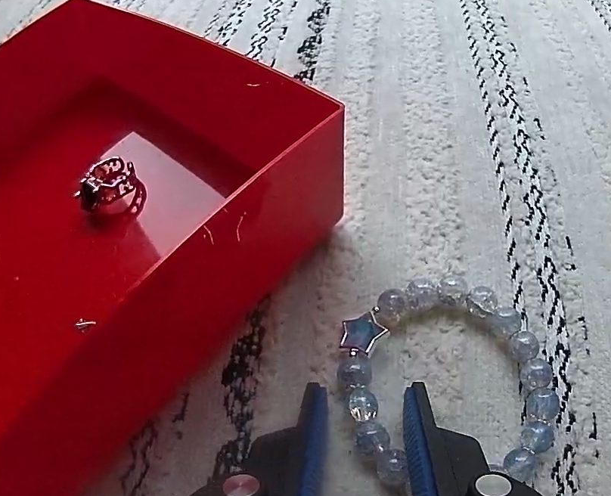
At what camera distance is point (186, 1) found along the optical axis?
0.894ft

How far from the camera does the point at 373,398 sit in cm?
12.5

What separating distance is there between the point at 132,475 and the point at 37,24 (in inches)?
8.01

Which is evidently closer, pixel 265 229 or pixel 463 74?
pixel 265 229

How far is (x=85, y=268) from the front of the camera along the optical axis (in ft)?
0.525

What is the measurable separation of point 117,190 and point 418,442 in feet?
0.455

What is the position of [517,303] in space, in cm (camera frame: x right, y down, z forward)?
(6.9, 1.8, 14.0)

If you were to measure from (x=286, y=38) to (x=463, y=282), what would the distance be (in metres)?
0.167

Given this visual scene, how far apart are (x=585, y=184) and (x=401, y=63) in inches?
4.14

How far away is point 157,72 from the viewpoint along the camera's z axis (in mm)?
177

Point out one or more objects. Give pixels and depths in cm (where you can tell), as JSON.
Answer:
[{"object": "star bead", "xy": [362, 335], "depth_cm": 13.4}, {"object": "ring", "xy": [112, 185]}, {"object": "red tray", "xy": [283, 203], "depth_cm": 12.0}]

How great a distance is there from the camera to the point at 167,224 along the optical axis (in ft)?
0.548

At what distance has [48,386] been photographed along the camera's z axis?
0.082 m

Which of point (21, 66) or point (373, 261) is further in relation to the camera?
point (21, 66)

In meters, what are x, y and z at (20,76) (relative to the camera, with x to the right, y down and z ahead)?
(-0.144, -0.087, 0.190)

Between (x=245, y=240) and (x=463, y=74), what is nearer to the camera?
(x=245, y=240)

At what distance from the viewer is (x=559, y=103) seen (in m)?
0.194

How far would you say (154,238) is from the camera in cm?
16.4
